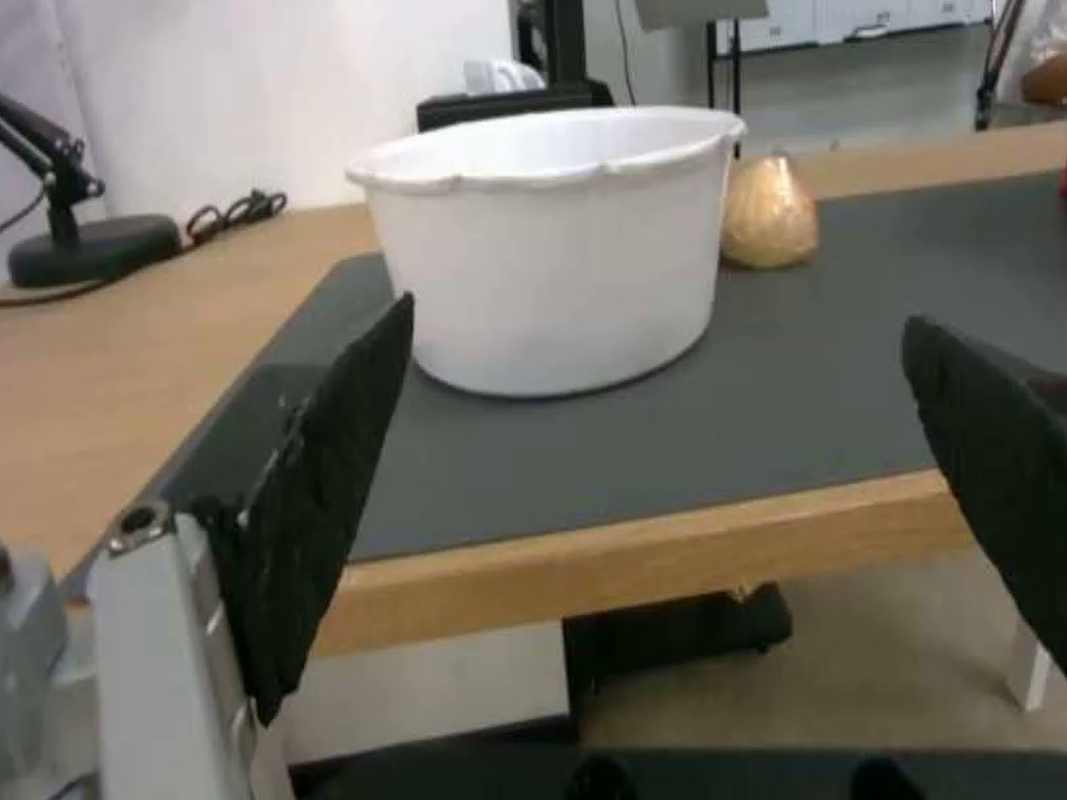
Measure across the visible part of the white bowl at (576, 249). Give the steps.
Real span ≈ 17.6 cm
Endpoints: (390, 275), (718, 230)
Apparent span = √((718 - 390)² + (275 - 230)²) = 331 px
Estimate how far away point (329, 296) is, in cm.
49.8
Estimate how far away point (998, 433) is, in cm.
9.6
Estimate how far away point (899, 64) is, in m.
3.146
